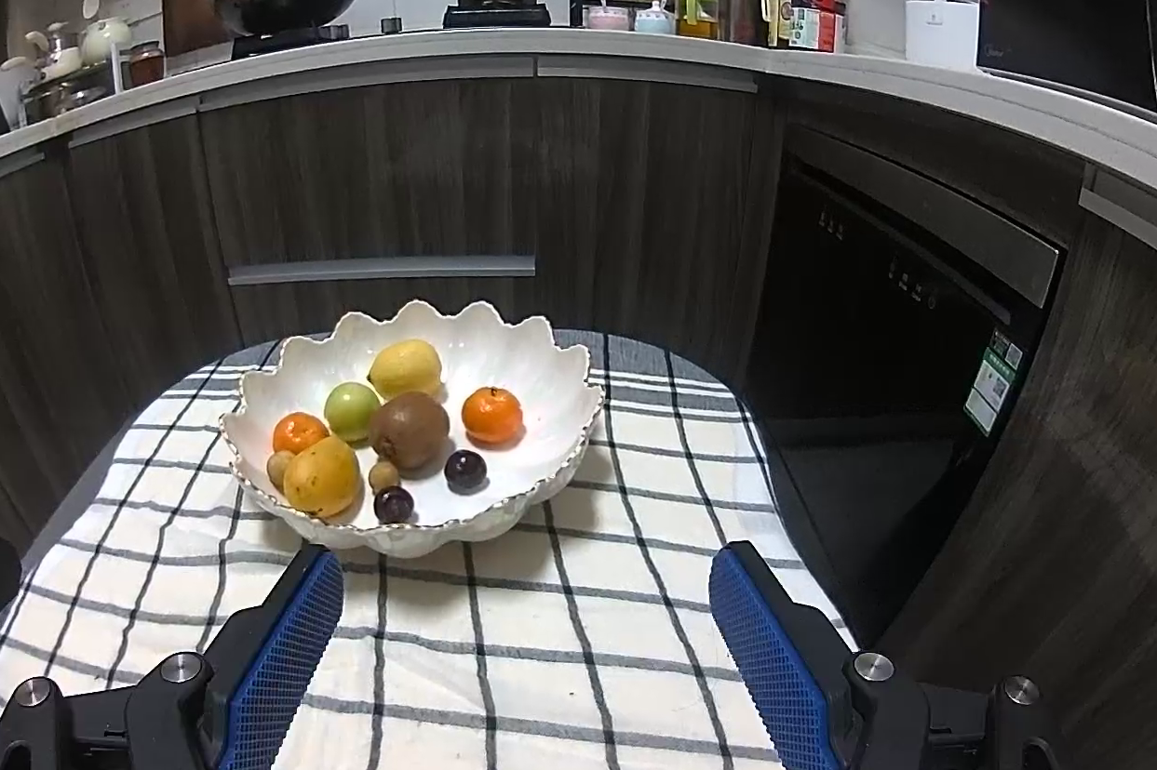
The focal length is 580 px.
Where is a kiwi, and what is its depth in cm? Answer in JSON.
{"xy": [410, 428], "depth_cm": 40.5}
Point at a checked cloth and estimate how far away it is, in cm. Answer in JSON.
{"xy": [529, 760], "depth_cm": 24.8}
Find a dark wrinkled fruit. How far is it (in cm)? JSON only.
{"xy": [462, 470], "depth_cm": 40.4}
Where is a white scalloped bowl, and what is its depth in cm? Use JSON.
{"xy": [482, 352], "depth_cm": 51.8}
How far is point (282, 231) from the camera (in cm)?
93.5
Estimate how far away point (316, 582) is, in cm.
10.0
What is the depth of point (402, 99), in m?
0.810
